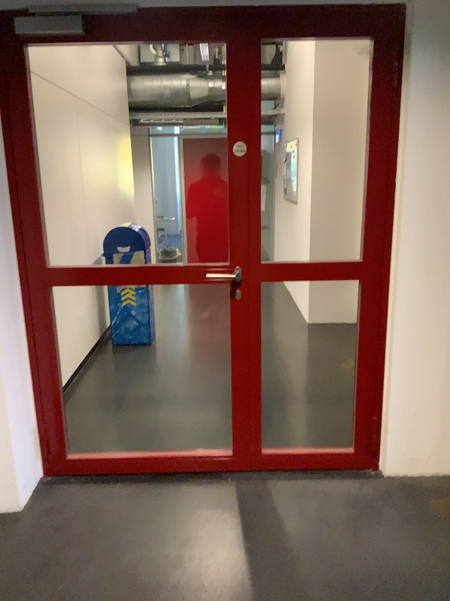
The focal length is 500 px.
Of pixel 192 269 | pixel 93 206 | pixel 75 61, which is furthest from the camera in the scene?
pixel 93 206

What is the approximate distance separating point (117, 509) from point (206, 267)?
120cm

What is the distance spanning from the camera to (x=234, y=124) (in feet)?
7.18

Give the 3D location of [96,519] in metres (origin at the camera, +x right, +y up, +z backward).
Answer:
(-0.59, -0.99, -2.26)

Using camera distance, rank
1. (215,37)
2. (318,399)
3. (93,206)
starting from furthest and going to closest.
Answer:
(93,206)
(318,399)
(215,37)

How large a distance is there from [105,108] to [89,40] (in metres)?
2.93

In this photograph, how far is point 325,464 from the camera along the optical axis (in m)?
2.59

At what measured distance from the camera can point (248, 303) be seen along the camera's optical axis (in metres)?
2.40

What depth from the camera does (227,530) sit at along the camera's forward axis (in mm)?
2164

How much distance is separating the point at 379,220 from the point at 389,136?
1.22 ft

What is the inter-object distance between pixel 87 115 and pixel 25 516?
10.7 ft

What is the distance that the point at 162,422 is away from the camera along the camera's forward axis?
3.17 meters

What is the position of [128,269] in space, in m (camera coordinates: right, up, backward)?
(-0.46, 0.14, -2.37)

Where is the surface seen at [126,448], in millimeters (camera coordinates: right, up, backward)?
(-559, -841, -2816)

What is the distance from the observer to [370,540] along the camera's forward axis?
2.09 m

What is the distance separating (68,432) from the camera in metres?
2.98

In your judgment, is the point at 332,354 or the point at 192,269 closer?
the point at 192,269

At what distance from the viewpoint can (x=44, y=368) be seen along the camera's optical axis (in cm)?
245

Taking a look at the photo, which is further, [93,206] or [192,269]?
[93,206]

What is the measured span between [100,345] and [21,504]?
87.1 inches

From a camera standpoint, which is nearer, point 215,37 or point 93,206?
point 215,37

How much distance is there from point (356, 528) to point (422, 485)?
1.63 feet

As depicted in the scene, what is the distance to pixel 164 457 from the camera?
2645 mm
